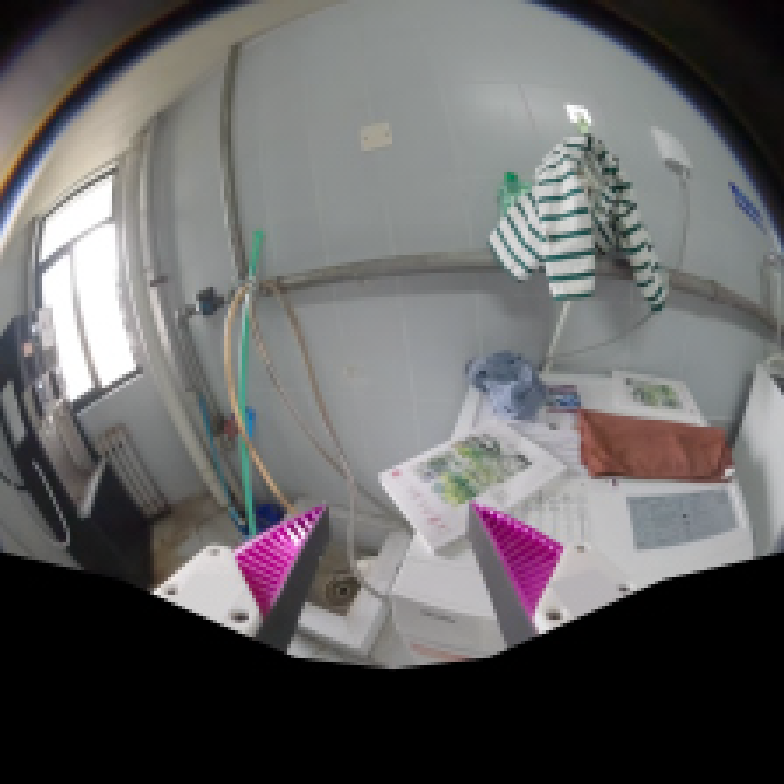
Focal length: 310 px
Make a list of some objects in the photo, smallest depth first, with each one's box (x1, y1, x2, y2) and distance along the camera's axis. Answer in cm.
- white cardboard box: [392, 536, 504, 658], 25.7 cm
- green striped shirt: [490, 136, 668, 312], 34.9 cm
- blue crumpled cloth: [466, 350, 546, 420], 55.2 cm
- metal pipe: [259, 252, 774, 329], 60.7 cm
- metal pipe: [220, 46, 248, 280], 75.3 cm
- metal pipe: [175, 312, 220, 424], 130.0 cm

